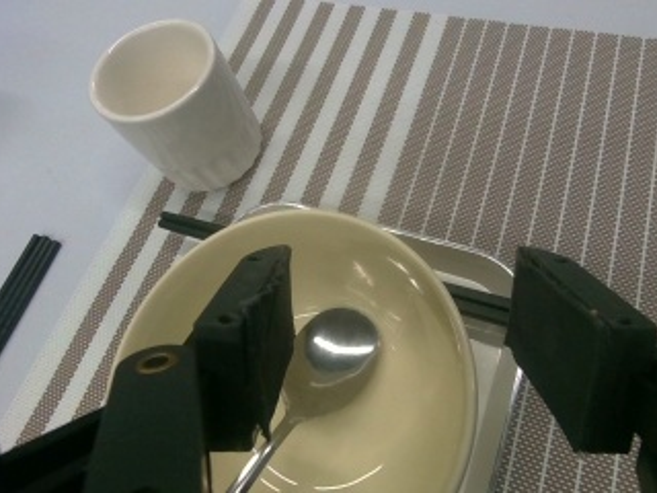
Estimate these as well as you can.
[INFO] lens-to-cream bowl located at (389,446) distance: 178 mm.
[INFO] the white cup located at (175,118) breadth: 60 mm.
[INFO] camera range to the striped placemat located at (497,136): 244 mm.
